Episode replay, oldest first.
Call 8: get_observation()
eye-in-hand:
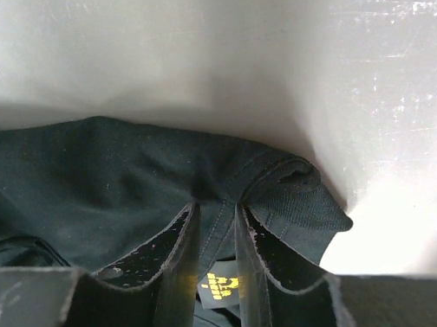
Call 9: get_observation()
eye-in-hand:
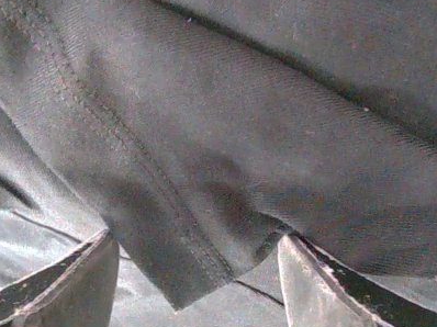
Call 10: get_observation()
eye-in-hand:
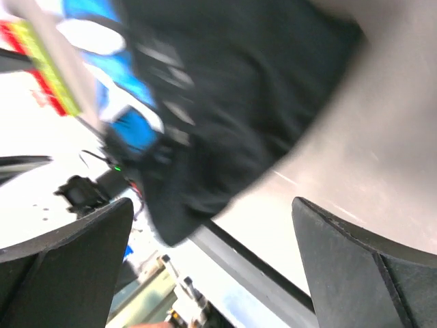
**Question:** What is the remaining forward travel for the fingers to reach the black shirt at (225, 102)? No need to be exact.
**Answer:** Close to 6 centimeters.

